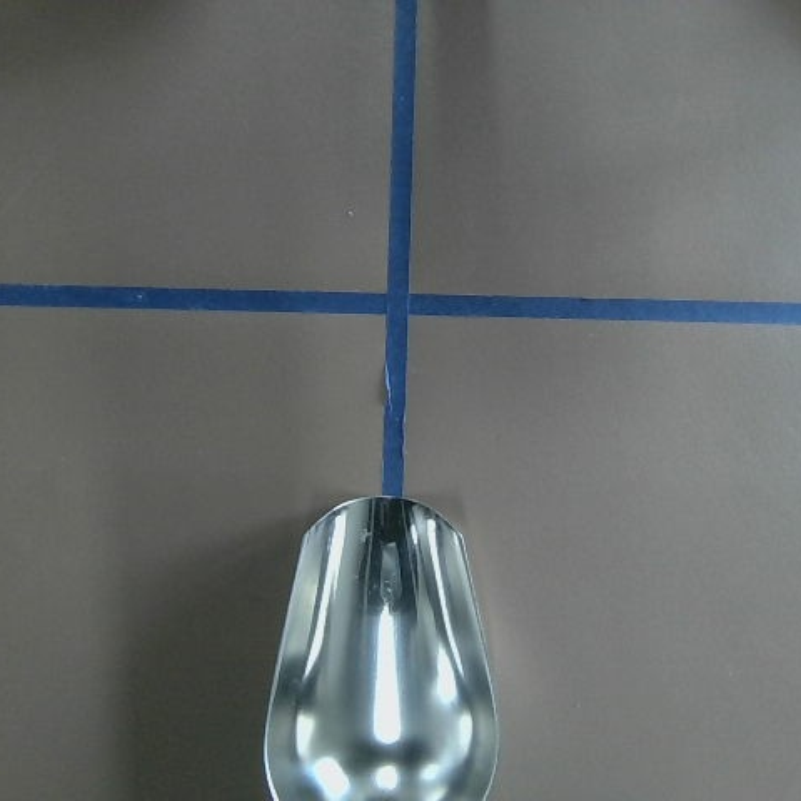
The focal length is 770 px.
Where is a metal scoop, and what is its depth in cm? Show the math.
Position in the image: (381, 708)
Opposite edges: (281, 649), (484, 649)
Span in pixels = 484 - 281 = 203 px
Physical span ≈ 8.9 cm
Distance = focal length × physical span / span in pixels = 770 × 8.9 / 203 = 33.8 cm
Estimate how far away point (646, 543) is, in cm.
36.2
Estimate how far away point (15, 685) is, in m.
0.36
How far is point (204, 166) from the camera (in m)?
0.35
